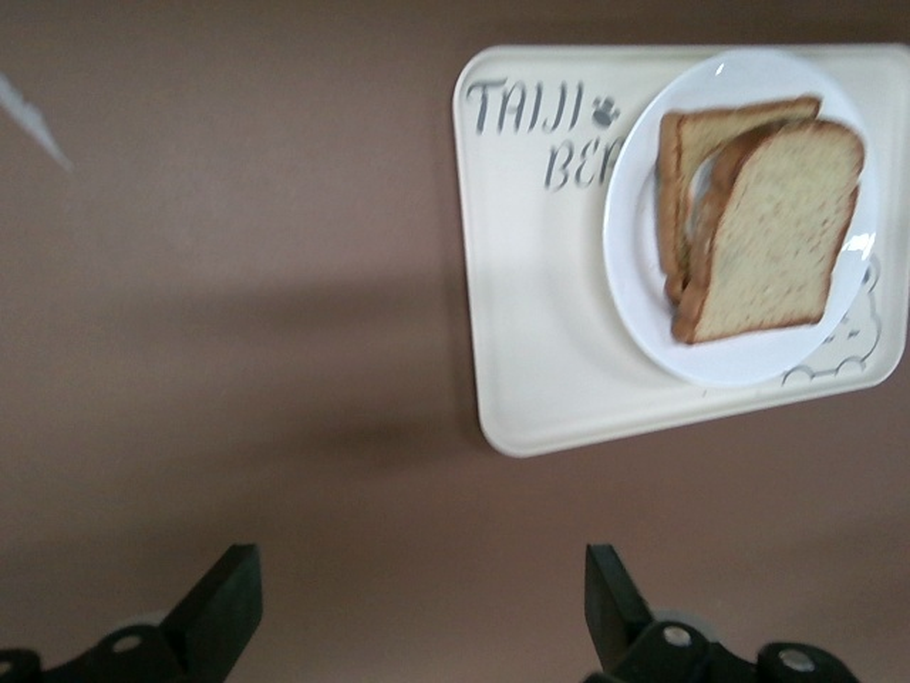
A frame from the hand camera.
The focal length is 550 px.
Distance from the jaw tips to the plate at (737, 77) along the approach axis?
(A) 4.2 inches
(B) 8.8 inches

(B) 8.8 inches

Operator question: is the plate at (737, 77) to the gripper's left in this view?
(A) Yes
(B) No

(B) No

